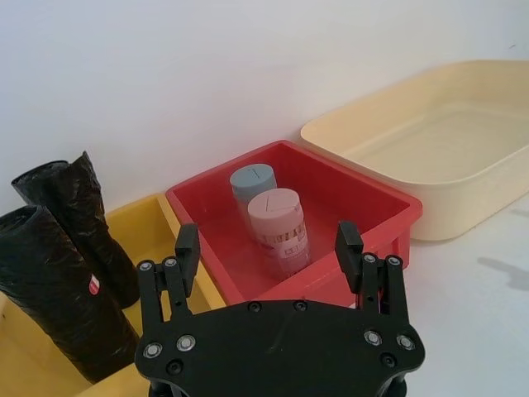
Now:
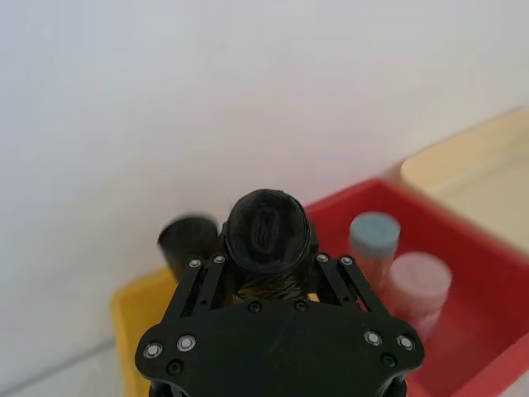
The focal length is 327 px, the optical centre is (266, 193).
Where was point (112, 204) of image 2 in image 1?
[8, 202]
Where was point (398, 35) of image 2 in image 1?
[268, 43]
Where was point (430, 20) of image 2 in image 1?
[297, 29]
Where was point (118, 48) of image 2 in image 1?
out of view
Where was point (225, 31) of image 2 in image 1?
[92, 50]
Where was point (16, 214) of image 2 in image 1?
out of view
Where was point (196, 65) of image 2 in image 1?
[70, 80]
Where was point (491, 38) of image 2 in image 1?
[369, 41]
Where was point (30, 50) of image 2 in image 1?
out of view
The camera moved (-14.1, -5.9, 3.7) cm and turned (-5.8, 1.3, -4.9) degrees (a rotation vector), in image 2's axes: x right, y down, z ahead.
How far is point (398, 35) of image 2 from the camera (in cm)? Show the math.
Match in image 1: (268, 43)
Lens distortion: small
With the camera's turn undone = (268, 43) rotated by (5.8, -1.3, 4.9) degrees = (275, 1)
Parallax in x = 275 - 398 = -123 px
Pixels from centre = 275 - 266 = 9 px
Depth = (focal length · move right - pixels from centre · move ahead) / parallax = (327 · (-14.1) - 9 · 3.7) / (-123) = (-4610.7 - 33.3) / (-123) = -4644 / (-123) = 37.8 cm
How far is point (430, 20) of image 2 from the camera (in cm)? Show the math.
Match in image 1: (297, 29)
Lens distortion: small
With the camera's turn undone = (297, 29) rotated by (5.8, -1.3, 4.9) degrees = (307, -11)
Parallax in x = 307 - 430 = -123 px
Pixels from centre = 307 - 266 = 41 px
Depth = (focal length · move right - pixels from centre · move ahead) / parallax = (327 · (-14.1) - 41 · 3.7) / (-123) = (-4610.7 - 151.7) / (-123) = -4762.4 / (-123) = 38.7 cm
